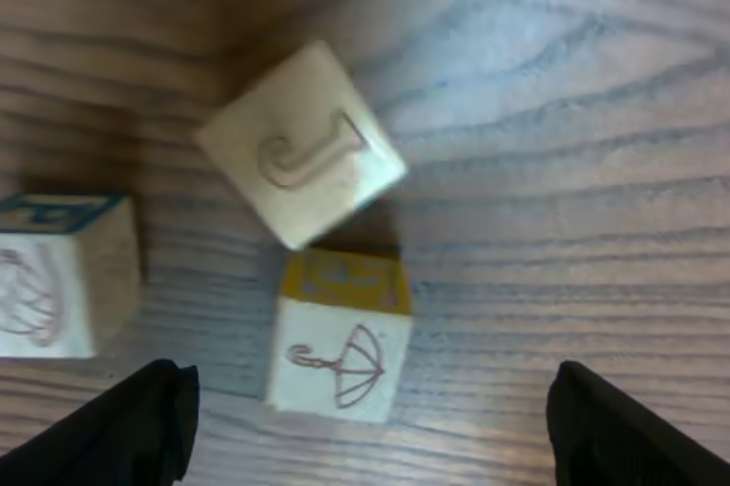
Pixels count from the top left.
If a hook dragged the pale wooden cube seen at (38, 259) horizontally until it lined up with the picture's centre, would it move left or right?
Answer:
right
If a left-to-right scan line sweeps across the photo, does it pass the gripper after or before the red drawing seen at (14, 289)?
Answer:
after
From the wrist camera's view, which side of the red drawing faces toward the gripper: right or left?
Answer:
right
